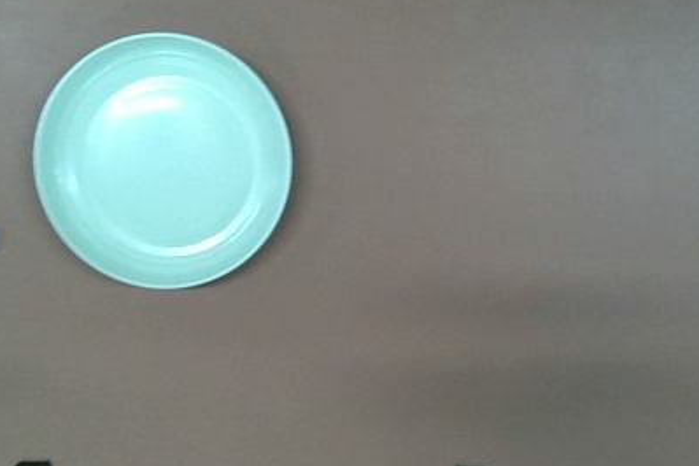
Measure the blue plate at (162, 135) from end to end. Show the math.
Physical span ≈ 20.0 cm
Edge pixels: (34, 161), (291, 161)
Span in pixels = 291 − 34 = 257 px
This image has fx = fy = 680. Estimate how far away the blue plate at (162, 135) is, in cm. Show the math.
Depth = focal length × physical span ÷ span in pixels = 680 × 20.0 ÷ 257 = 52.9 cm
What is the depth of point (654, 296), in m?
0.582
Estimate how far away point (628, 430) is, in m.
0.598
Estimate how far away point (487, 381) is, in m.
0.587
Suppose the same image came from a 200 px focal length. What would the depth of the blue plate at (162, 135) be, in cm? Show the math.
Depth = focal length × physical span ÷ span in pixels = 200 × 20.0 ÷ 257 = 15.6 cm
